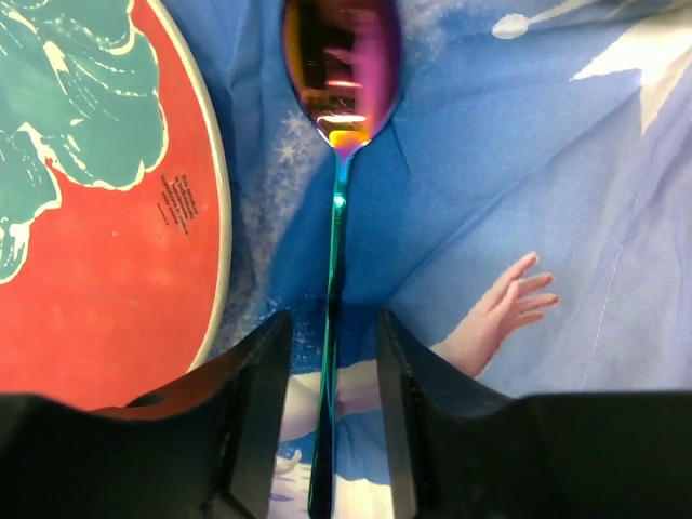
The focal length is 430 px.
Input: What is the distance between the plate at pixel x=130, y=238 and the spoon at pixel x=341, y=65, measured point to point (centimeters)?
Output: 9.6 cm
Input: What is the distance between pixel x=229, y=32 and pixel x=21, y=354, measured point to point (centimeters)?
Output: 15.4 cm
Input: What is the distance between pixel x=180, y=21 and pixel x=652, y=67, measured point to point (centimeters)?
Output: 13.9 cm
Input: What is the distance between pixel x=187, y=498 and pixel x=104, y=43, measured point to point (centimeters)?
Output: 14.0 cm
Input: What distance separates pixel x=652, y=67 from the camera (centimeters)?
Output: 11.3 cm
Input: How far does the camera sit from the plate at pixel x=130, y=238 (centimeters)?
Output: 15.4 cm
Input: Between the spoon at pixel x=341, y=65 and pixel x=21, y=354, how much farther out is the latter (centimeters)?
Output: 5.0 cm
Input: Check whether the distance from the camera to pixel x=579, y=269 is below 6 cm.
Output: No
